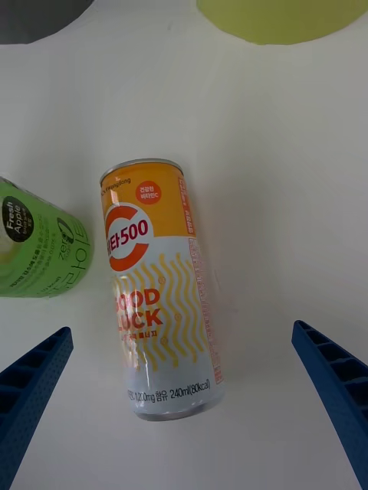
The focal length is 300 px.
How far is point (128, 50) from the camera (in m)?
0.242
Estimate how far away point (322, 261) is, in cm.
18.9
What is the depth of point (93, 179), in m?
0.226
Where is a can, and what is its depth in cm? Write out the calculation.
Position in the image: (169, 342)
Edge pixels: (143, 159), (179, 417)
Apparent size = √((179 − 143)² + (417 − 159)²) = 260 px
Actual size ≈ 13.1 cm
Depth = focal length × actual size ÷ apparent size = 300 × 13.1 ÷ 260 = 15.1 cm
